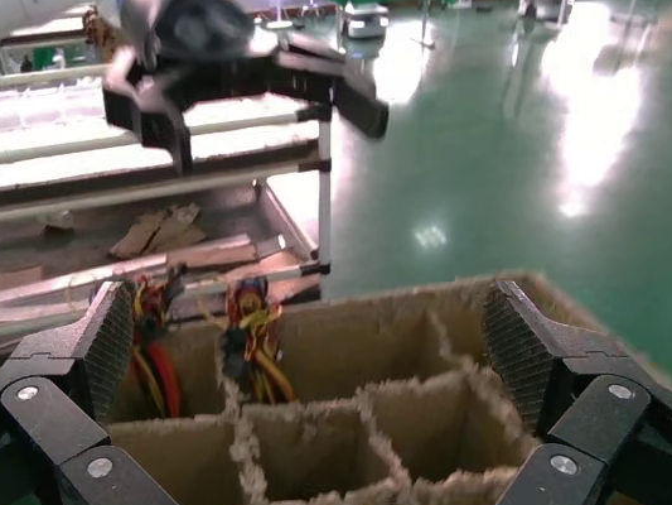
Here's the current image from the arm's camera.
Input: I'd like the distance from the camera to the spot at 487,437.
[A] 3.9 m
[B] 1.9 m
[C] 0.4 m
[D] 0.9 m
Output: [C]
Input: If I drew a straight line from the spot at 33,192 to the spot at 632,272, how long would it be?
[A] 2.2 m
[B] 3.3 m
Output: [A]
Input: Which is closer to where the photo was taken from, the spot at 33,192 or the spot at 641,325?
[A] the spot at 641,325
[B] the spot at 33,192
Output: [B]
Input: Tell me the distance from the camera to the spot at 15,85.
[A] 13.1 m
[B] 6.2 m
[C] 1.4 m
[D] 2.9 m
Output: [C]
Input: Determine whether the spot at 342,264 is positioned at a distance of less than 3 m from the camera.
[A] Yes
[B] No
Output: [A]
